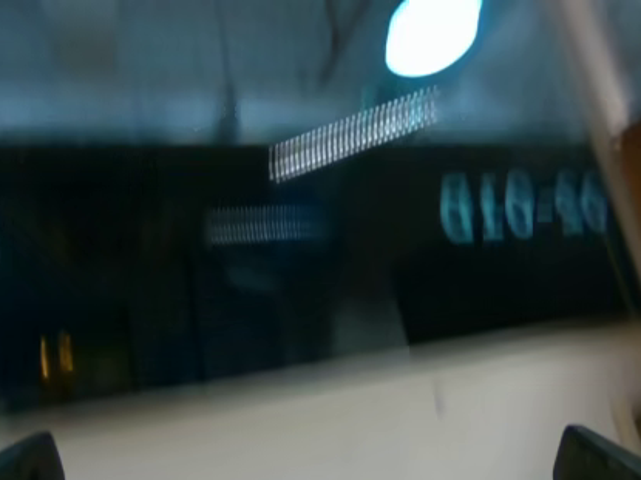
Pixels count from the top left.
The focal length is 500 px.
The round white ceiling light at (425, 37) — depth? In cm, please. 123.3
